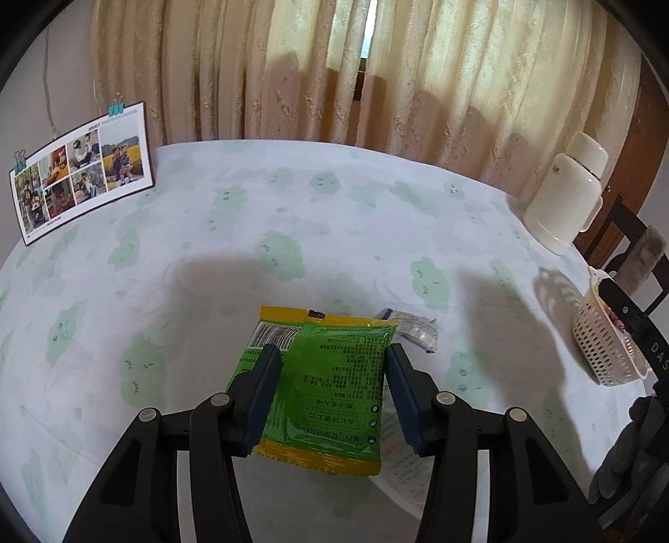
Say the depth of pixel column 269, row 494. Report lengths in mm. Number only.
113
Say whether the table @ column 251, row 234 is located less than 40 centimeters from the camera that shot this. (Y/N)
Y
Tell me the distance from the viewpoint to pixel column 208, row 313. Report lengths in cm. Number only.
19.1
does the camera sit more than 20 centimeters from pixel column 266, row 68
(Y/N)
Y
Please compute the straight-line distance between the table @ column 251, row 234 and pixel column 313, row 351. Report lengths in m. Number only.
0.179
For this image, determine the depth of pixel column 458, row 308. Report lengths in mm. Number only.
234
